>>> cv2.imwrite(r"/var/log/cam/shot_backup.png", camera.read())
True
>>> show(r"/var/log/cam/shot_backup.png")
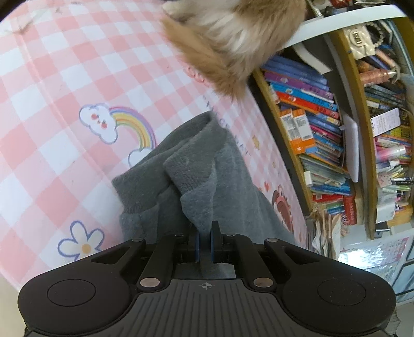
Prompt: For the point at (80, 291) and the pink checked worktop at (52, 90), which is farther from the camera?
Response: pink checked worktop at (52, 90)

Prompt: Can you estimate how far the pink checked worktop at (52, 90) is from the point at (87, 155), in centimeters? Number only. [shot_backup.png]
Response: 6.6

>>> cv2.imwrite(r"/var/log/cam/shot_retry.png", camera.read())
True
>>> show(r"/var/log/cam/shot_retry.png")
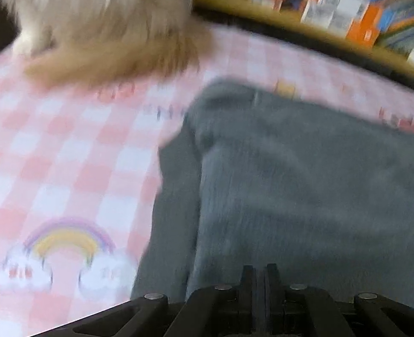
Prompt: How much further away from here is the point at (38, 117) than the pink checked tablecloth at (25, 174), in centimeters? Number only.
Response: 4.7

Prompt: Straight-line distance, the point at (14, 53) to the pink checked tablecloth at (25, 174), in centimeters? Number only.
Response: 22.0

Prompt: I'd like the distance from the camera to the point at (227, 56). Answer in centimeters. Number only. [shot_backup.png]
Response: 31.2

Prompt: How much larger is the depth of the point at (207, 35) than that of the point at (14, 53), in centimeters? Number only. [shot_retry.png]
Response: 11.3

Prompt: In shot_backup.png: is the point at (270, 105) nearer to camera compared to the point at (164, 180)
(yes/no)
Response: No.

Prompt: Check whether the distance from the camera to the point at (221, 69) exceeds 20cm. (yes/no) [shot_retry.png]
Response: Yes.

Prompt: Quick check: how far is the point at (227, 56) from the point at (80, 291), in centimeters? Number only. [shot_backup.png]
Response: 38.8

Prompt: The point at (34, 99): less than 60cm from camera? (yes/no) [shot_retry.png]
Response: Yes.

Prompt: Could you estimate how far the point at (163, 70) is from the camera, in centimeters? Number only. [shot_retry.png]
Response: 35.5

